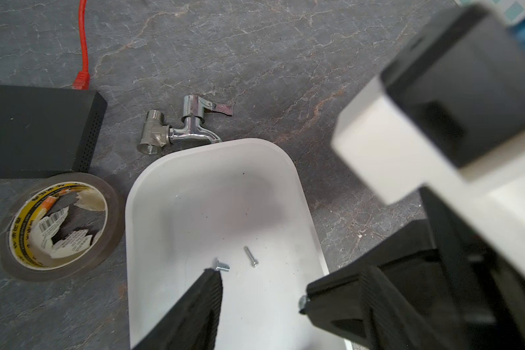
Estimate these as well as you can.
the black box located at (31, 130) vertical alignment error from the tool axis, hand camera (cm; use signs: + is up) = 0.4
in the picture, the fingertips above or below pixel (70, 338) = above
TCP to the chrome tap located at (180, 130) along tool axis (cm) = 20.2
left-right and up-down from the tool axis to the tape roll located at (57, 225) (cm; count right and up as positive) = (-23.0, -6.8)
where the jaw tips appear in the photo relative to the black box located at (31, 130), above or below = below
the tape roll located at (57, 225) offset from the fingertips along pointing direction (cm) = 10.5
